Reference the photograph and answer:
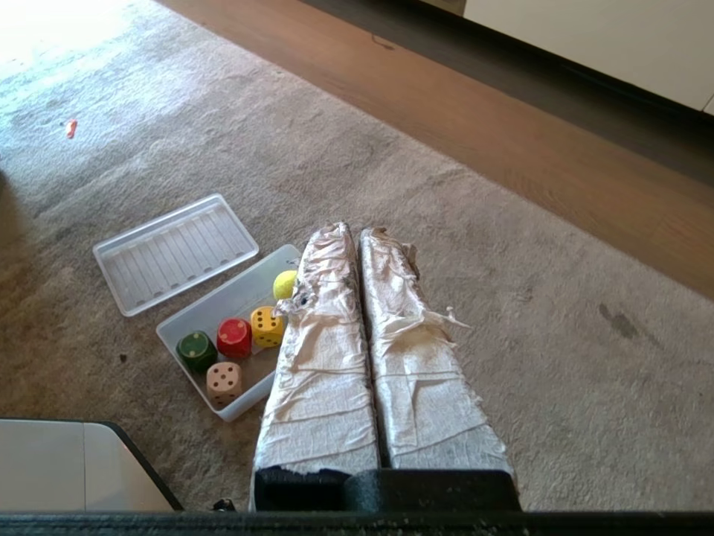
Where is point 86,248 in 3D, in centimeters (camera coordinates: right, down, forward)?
(-52.4, -3.8, 87.7)

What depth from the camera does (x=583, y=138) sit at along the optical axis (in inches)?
45.95

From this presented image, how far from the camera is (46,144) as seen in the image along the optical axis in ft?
3.423

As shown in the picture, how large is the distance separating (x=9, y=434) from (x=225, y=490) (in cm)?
30.6

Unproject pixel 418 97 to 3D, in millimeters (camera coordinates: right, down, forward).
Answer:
(150, -428, 1226)

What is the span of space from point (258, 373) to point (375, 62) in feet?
3.083

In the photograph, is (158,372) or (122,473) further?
(158,372)

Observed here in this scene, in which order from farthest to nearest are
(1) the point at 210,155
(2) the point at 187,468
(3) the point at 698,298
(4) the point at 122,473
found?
(1) the point at 210,155
(3) the point at 698,298
(2) the point at 187,468
(4) the point at 122,473

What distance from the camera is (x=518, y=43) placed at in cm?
136.0

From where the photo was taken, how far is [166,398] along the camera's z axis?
2.358 feet

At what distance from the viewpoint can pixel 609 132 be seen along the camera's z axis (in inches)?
46.65

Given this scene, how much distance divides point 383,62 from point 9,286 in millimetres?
1050

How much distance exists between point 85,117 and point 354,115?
25.89 inches

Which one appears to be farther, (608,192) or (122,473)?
(608,192)

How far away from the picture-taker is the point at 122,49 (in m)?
1.293

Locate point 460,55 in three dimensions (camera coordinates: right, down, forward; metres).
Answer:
(0.282, -0.589, 1.357)

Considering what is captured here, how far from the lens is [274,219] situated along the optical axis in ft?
3.111

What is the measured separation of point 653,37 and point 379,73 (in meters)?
0.602

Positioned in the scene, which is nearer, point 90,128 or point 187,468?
point 187,468

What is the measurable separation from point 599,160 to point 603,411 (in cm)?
60.4

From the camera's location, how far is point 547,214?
1.008 m

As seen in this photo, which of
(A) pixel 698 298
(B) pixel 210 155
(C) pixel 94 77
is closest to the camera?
(A) pixel 698 298

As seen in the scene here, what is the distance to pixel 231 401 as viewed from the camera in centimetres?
69.8
